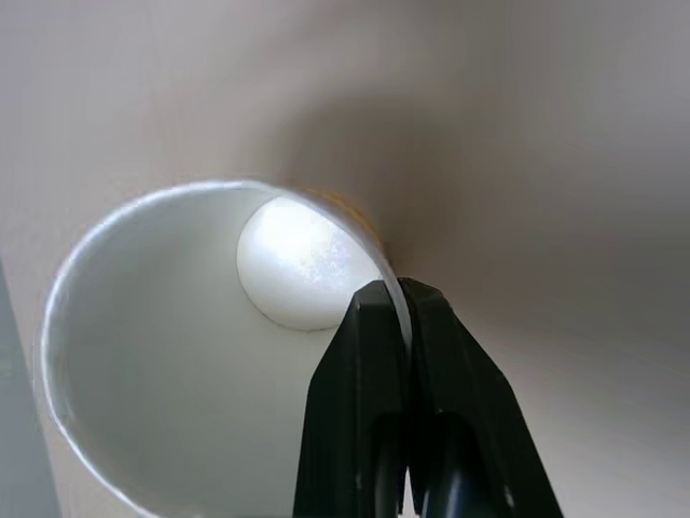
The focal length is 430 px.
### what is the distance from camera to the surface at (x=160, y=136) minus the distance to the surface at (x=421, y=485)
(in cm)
17.3 centimeters

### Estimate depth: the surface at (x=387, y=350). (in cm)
6.7 centimeters

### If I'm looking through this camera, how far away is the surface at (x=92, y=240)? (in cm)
6.6 centimeters

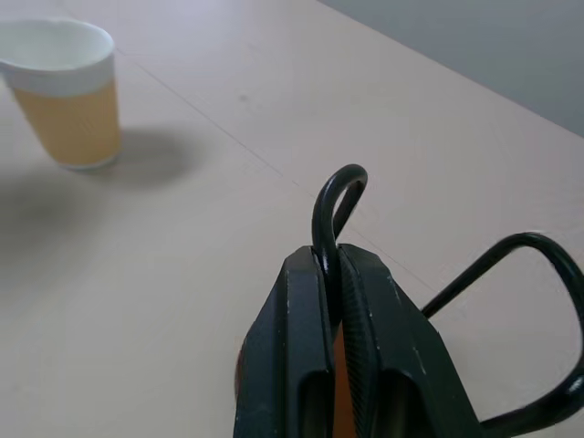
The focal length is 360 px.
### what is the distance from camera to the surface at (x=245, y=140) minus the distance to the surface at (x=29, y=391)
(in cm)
16.6 centimeters

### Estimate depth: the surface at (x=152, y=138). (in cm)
32.0 centimeters

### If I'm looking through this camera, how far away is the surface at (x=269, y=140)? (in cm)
35.0 centimeters

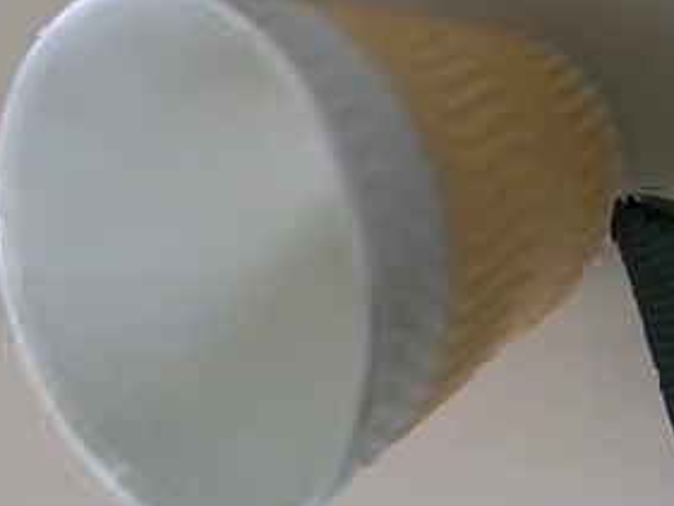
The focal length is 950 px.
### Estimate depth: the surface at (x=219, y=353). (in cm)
16.0 centimeters

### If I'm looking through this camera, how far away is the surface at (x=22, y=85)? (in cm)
13.6 centimeters

